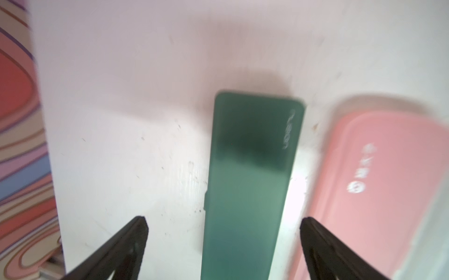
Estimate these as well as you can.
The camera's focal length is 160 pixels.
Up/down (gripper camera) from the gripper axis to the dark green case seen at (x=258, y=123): up
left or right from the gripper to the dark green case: right
